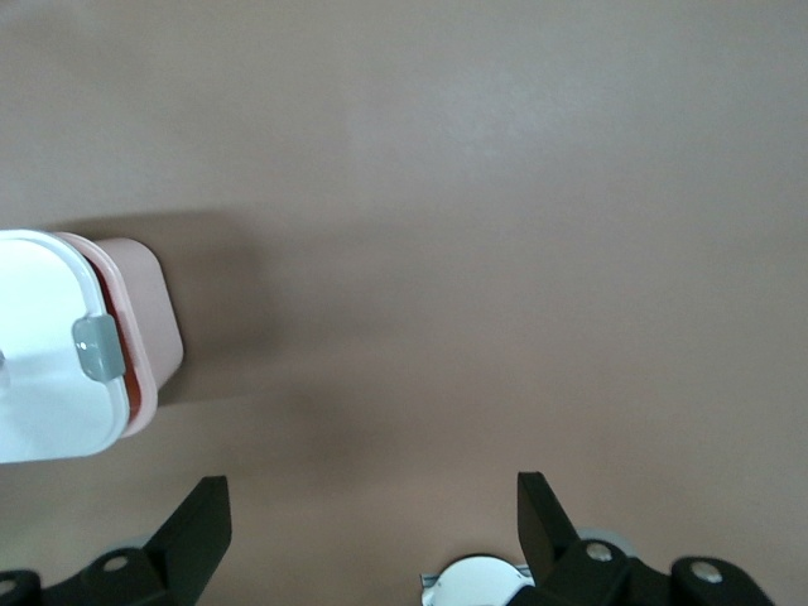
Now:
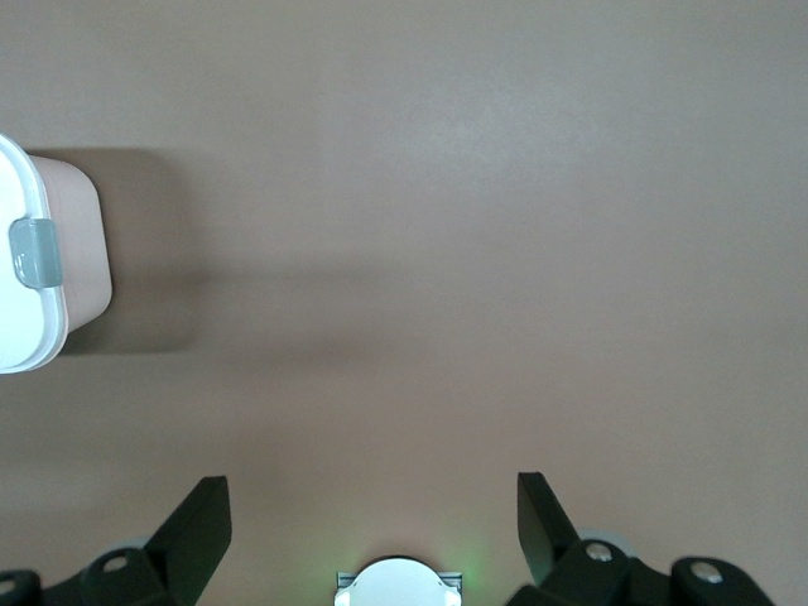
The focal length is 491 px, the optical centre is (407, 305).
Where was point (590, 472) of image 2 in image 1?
[652, 458]
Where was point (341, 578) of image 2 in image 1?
[425, 579]
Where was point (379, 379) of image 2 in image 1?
[439, 395]
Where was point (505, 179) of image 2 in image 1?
[538, 193]
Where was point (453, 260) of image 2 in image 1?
[496, 276]
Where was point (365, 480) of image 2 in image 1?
[437, 488]
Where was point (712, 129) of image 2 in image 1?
[742, 112]
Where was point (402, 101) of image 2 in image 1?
[428, 133]
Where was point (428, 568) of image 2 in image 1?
[507, 564]
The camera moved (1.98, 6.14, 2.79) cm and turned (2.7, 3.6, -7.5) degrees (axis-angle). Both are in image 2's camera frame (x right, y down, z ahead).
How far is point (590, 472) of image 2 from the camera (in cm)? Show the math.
Same point in image 1: (652, 458)
Lens distortion: small
Corrected for the turn = (652, 458) rotated by (-2.7, -3.6, 7.5) degrees = (595, 508)
Shift in y = 508 − 472 = 36 px
Pixels from centre = 508 − 305 = 203 px
Depth = (focal length × move down − pixels from centre × move ahead) ÷ shift = (491 × 6.14 − 203 × 2.79) ÷ 36 = (3014.74 − 566.37) ÷ 36 = 2448.37 ÷ 36 = 68.0 cm
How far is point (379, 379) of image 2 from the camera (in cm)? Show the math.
Same point in image 1: (439, 395)
Lens distortion: small
Corrected for the turn = (439, 395) rotated by (-2.7, -3.6, 7.5) degrees = (395, 420)
Shift in y = 420 − 379 = 41 px
Pixels from centre = 420 − 305 = 115 px
Depth = (focal length × move down − pixels from centre × move ahead) ÷ shift = (491 × 6.14 − 115 × 2.79) ÷ 41 = (3014.74 − 320.85) ÷ 41 = 2693.89 ÷ 41 = 65.7 cm
